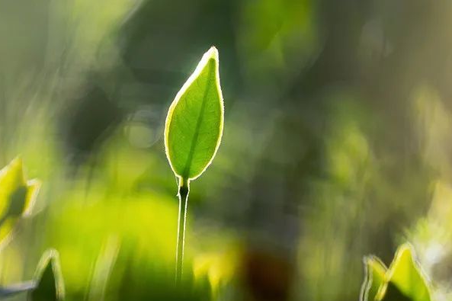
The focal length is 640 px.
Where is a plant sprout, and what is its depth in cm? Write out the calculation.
Location: (194, 133)
Endpoints: (176, 280), (213, 46)
Span in the image = √((213 − 176)² + (280 − 46)²) = 237 px
Actual span ≈ 7.3 cm
Distance = focal length × actual span ÷ span in the image = 640 × 7.3 ÷ 237 = 19.7 cm
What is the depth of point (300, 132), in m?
0.205
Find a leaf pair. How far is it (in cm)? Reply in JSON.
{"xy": [4, 206], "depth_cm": 19.6}
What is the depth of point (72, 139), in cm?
19.7
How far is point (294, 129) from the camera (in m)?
0.205
